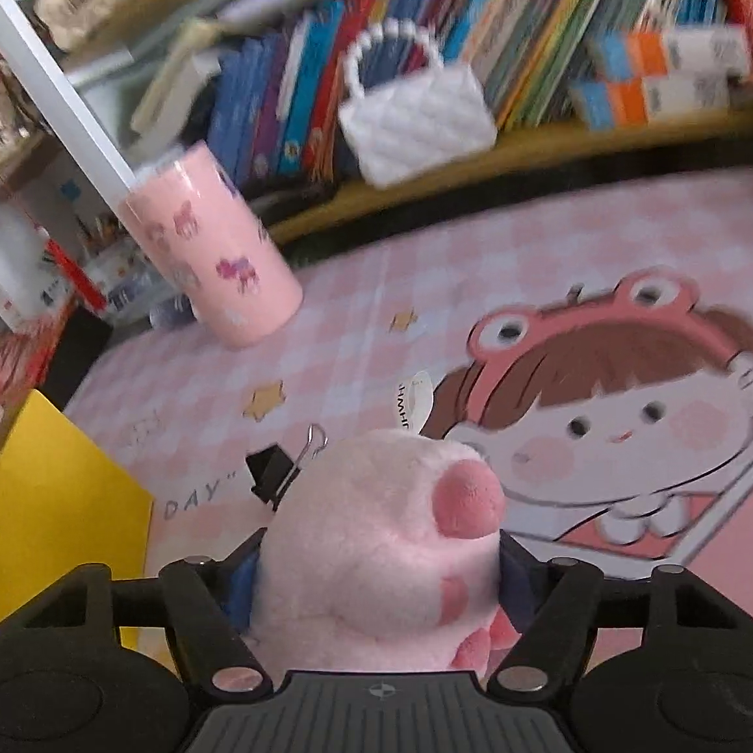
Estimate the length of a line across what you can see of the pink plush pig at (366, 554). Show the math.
True size ≈ 5.5 cm
Opposite edges: (262, 547), (497, 565)
Size in the image = √((497 - 262)² + (565 - 547)²) = 236 px
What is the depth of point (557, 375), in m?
0.239
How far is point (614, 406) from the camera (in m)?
0.212
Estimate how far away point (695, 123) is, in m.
0.286
